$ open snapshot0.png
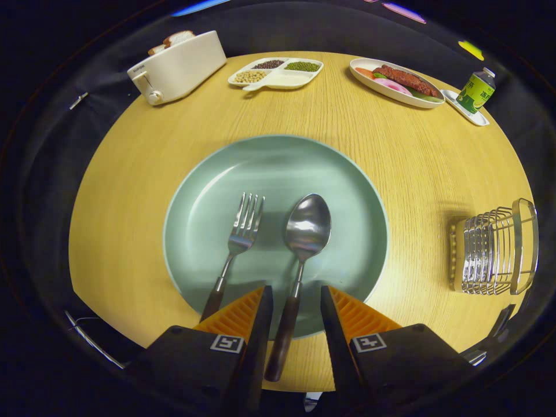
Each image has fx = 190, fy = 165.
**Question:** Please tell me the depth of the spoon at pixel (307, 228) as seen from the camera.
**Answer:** ~15.7 centimetres

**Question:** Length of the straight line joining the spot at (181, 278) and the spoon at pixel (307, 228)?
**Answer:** ~13.2 centimetres

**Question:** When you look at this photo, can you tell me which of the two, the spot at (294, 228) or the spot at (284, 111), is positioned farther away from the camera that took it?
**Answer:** The spot at (284, 111)

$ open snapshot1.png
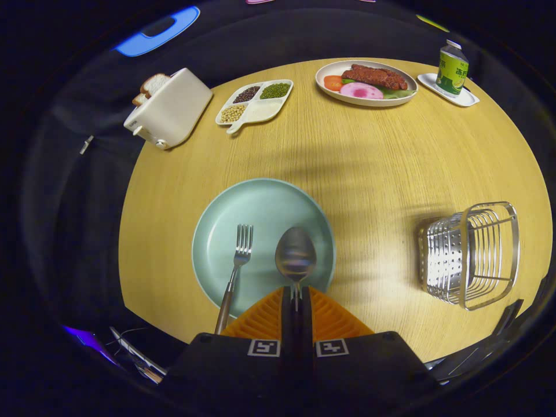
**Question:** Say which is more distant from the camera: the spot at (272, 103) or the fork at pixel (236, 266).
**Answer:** The spot at (272, 103)

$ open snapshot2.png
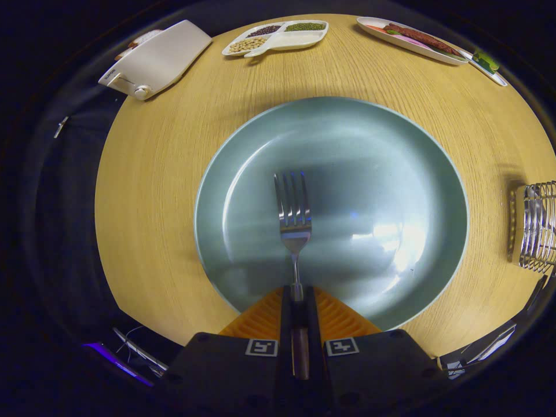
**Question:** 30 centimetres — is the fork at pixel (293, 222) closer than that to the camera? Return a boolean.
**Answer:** True

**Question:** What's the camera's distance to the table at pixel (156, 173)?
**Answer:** ~20.3 centimetres

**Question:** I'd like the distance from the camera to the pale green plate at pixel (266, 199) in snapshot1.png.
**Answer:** ~25.5 centimetres

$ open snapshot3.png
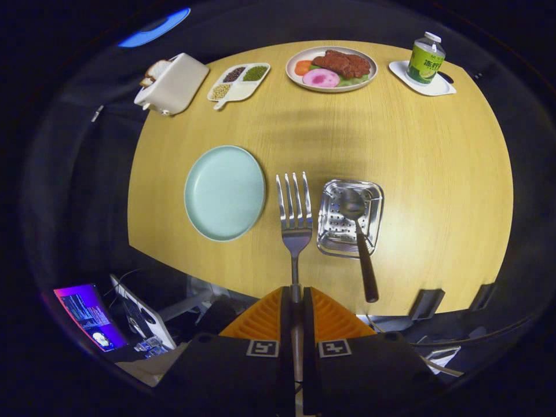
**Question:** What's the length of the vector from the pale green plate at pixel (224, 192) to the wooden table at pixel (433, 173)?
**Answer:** ~40.2 centimetres

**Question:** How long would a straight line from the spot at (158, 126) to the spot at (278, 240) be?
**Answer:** ~58.2 centimetres

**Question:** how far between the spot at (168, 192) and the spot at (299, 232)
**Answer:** ~44.9 centimetres

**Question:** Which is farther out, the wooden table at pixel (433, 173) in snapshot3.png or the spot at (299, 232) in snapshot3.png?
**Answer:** The wooden table at pixel (433, 173) in snapshot3.png

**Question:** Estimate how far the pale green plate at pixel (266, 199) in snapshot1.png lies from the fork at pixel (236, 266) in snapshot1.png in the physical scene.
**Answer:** ~11.1 centimetres

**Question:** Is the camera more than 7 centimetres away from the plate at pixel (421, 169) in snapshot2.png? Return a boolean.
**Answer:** True

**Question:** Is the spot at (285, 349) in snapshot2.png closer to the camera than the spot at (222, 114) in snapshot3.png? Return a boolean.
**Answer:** True

